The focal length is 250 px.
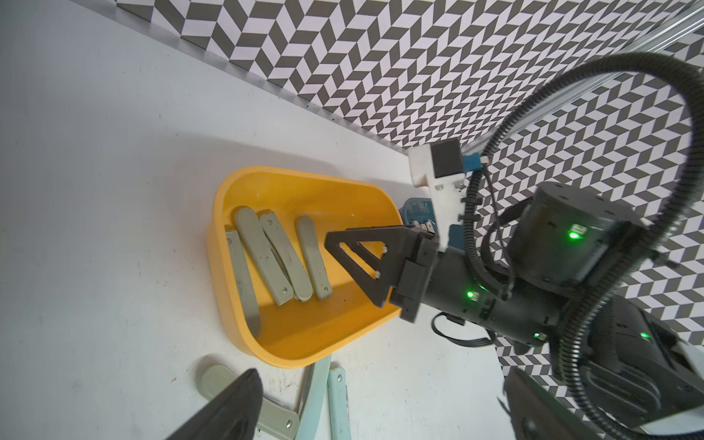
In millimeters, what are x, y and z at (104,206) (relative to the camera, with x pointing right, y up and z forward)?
(-208, 19, 193)

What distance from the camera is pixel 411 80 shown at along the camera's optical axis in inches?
17.66

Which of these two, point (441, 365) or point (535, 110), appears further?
point (535, 110)

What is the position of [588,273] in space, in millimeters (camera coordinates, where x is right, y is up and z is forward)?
(153, -26, 172)

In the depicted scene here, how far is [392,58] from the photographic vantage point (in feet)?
1.301

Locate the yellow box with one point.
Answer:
(217, 244)

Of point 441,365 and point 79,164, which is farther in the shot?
point 441,365

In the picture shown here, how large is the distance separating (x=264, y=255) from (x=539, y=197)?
0.820ft

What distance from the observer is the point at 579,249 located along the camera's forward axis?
0.541 feet

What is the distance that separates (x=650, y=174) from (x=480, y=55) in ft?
1.477

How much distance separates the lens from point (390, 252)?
0.678 ft

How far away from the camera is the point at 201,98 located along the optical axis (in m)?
0.277

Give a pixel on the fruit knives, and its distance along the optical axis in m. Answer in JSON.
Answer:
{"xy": [263, 259], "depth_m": 0.259}

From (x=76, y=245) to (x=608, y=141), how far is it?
878 mm

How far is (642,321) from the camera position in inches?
7.17

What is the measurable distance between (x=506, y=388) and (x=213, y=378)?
0.218m

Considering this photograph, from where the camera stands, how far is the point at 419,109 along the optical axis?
1.734ft

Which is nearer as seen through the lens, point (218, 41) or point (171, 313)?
point (171, 313)

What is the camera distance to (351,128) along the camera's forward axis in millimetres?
508
